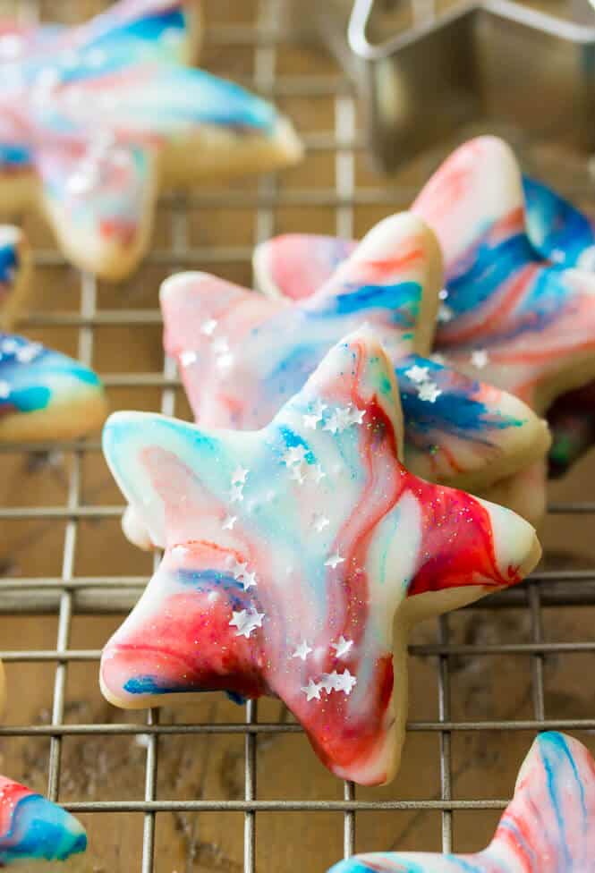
Query: Would you say the marbled icing cookie near (301, 561) is wider than 6.2 inches? (yes/no)
Result: No.
Query: Distance of the marbled icing cookie near (301, 561) from the lens?
Result: Maybe 12 inches.
